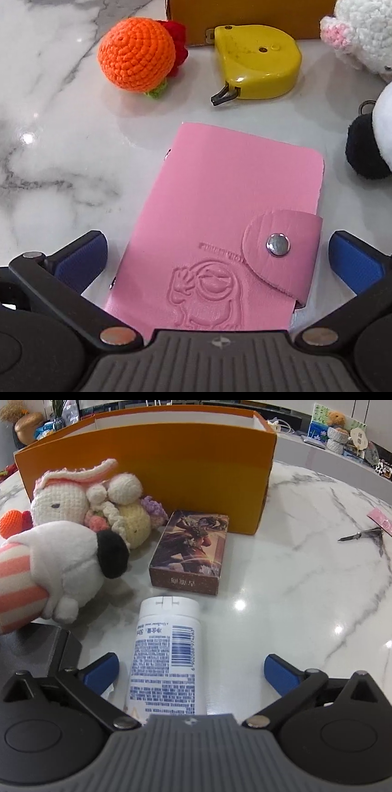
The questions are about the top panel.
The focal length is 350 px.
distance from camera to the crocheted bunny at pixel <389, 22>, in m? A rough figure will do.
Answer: 0.13 m
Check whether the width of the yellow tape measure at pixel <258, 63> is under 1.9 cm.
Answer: No
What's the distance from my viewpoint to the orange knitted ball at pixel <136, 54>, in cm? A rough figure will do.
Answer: 16 cm
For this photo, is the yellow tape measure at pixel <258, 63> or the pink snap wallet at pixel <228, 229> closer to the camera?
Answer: The pink snap wallet
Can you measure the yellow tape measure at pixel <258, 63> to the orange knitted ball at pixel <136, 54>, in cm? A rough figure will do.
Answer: 6 cm
